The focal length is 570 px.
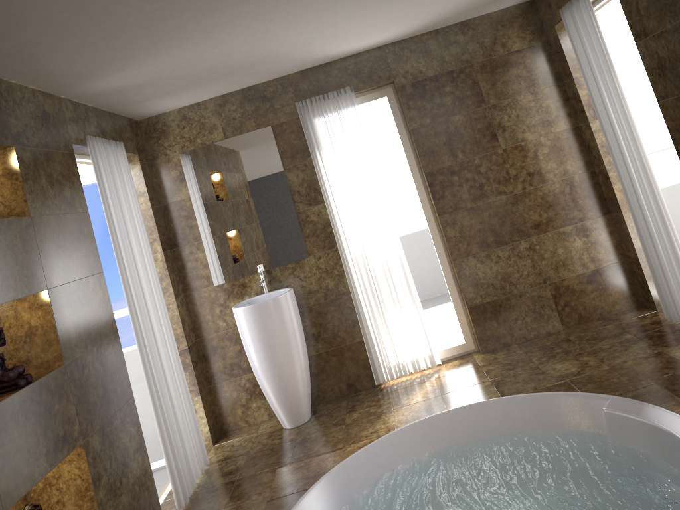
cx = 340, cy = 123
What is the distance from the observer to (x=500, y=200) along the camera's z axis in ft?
14.6

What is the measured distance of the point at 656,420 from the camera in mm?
2328

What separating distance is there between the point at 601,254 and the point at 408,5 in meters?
2.43

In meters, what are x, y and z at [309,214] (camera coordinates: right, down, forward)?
(-0.24, 0.71, 4.50)

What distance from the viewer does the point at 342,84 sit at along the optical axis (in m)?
4.60

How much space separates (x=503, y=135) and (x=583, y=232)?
0.95 metres

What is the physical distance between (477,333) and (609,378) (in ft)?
4.61

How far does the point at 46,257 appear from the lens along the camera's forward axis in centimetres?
279

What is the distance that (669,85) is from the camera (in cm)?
314

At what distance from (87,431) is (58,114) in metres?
1.70

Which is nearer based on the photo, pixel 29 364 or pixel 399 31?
pixel 29 364

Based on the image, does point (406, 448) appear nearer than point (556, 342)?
Yes

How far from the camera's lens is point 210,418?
4.23 metres

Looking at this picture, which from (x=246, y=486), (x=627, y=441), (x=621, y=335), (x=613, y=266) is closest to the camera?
(x=627, y=441)

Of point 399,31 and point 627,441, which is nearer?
point 627,441

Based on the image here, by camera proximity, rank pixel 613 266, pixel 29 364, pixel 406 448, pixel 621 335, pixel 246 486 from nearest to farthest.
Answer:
1. pixel 29 364
2. pixel 406 448
3. pixel 246 486
4. pixel 621 335
5. pixel 613 266

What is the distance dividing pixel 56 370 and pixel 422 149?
2.87m

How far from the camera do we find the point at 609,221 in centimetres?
440

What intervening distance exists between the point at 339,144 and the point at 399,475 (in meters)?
2.37

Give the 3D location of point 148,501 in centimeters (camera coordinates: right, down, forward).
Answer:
(-102, 201, 304)

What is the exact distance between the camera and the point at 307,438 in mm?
3757

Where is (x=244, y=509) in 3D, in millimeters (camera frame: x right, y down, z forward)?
(-514, 2070, 3072)

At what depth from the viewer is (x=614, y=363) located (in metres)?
3.47
